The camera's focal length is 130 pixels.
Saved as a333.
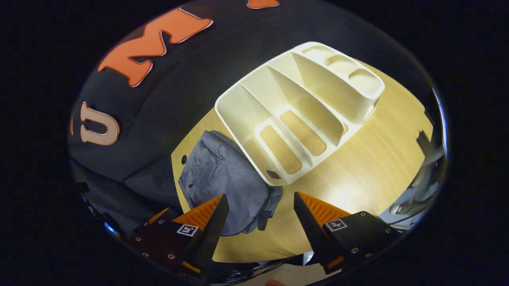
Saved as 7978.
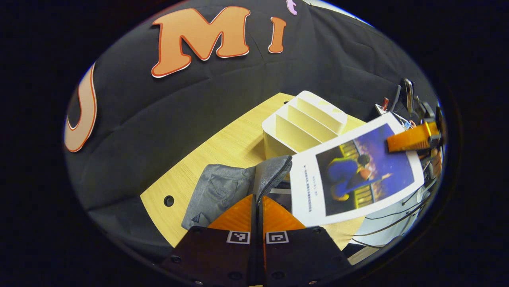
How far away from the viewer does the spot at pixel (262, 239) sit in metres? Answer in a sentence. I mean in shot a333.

In camera coordinates, the spot at pixel (262, 239) has a depth of 0.259 m.

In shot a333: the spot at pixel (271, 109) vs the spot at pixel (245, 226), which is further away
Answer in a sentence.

Depth comparison of the spot at pixel (271, 109) and the spot at pixel (245, 226): the farther is the spot at pixel (271, 109).

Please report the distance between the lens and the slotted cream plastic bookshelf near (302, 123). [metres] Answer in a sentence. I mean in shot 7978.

The estimated depth of the slotted cream plastic bookshelf near (302, 123) from the camera is 0.460 m.

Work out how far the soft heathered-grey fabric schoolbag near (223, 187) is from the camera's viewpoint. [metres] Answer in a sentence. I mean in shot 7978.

Relative to the camera, the soft heathered-grey fabric schoolbag near (223, 187) sits at a depth of 0.385 m.

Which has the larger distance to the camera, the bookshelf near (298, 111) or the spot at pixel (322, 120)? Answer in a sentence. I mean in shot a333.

From the camera's viewpoint, the farther of the bookshelf near (298, 111) and the spot at pixel (322, 120) is the bookshelf near (298, 111).

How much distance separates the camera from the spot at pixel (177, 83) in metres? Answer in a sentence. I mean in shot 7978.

The photo places the spot at pixel (177, 83) at a depth of 0.292 m.

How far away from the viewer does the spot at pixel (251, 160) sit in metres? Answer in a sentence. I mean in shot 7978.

The spot at pixel (251, 160) sits 0.500 m from the camera.

